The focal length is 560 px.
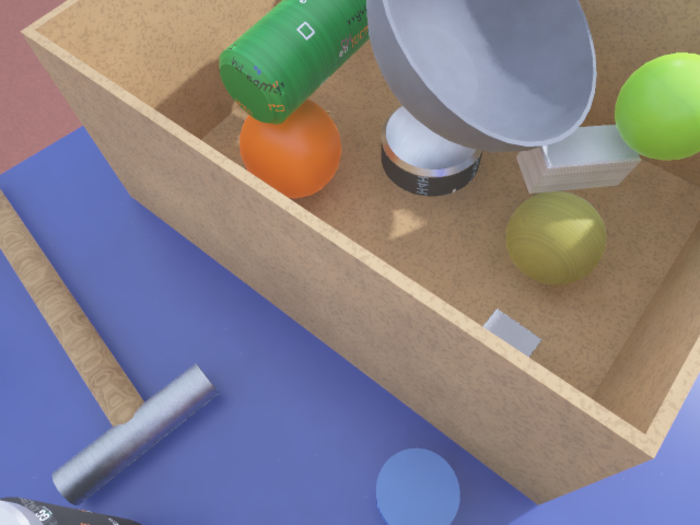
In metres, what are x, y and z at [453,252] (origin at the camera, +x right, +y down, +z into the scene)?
(0.082, -0.008, 0.440)

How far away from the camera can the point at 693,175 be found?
454mm

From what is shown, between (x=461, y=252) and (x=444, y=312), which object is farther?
(x=461, y=252)

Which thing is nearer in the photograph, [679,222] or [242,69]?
[242,69]

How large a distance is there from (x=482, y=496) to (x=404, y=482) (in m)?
0.055

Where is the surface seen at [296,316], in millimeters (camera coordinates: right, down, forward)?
(-39, 40, 407)

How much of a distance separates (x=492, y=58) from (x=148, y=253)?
0.310 m

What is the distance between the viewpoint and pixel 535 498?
34.4 centimetres

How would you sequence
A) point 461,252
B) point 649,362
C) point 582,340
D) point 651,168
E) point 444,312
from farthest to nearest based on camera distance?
point 651,168
point 461,252
point 582,340
point 649,362
point 444,312

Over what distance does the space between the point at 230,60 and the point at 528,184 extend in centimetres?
22.0

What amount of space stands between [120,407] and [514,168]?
0.359 m

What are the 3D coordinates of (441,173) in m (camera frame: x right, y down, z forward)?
(0.072, -0.070, 0.437)

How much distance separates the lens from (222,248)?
1.327ft

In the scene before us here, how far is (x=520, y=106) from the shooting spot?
39.3cm

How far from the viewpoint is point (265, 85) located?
35.9cm

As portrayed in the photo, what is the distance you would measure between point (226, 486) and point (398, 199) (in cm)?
25.5

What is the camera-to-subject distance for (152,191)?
0.419 m

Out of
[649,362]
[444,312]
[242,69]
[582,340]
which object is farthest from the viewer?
[582,340]

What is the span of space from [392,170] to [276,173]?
0.325ft

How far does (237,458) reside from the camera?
0.374m

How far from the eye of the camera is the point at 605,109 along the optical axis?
0.463 meters

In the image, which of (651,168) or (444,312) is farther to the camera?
(651,168)

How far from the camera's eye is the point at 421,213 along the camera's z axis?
0.459 meters
